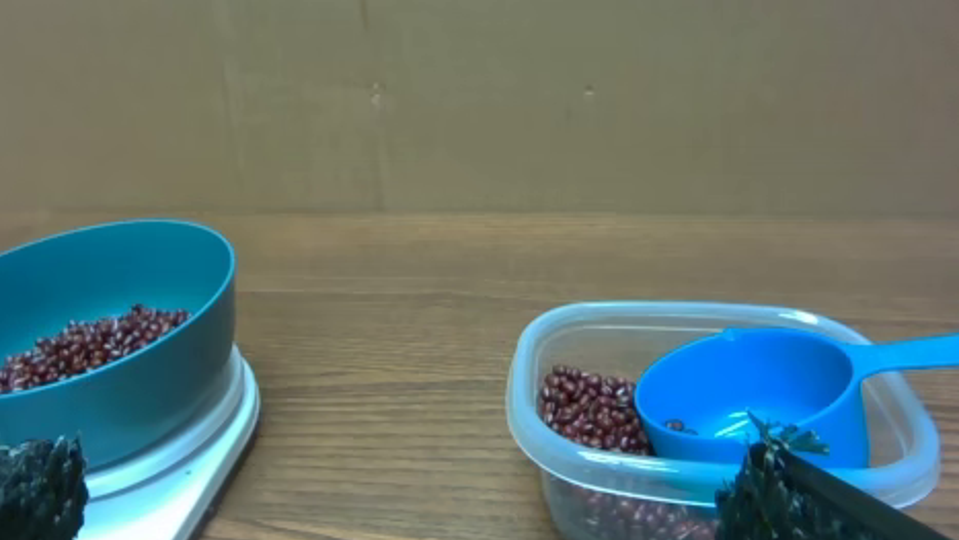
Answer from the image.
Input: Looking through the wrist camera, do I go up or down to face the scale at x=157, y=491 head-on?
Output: Down
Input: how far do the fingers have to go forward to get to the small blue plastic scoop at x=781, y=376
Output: 6.9 inches
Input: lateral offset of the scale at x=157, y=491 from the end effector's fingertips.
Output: Left by 4.8 inches
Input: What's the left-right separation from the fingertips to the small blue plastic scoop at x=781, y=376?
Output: Right by 6.5 inches
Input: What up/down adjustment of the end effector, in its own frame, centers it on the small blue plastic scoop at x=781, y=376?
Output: Down by 4.5 inches
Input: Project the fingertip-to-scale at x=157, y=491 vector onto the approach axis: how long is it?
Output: 6.4 inches
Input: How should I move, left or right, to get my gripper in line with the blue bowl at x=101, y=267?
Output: Left
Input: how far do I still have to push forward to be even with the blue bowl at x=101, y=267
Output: 11.4 inches
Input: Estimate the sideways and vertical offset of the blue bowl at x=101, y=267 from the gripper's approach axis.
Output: Left by 7.6 inches / down by 4.7 inches
